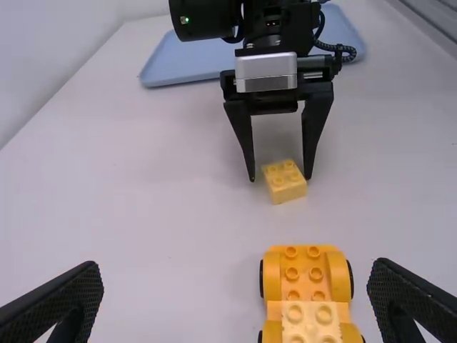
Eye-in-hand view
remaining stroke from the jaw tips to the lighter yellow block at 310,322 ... 32 millimetres
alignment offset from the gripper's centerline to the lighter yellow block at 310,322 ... right 42 millimetres, down 69 millimetres
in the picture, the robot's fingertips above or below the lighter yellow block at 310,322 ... above
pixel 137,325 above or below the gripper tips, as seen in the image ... below
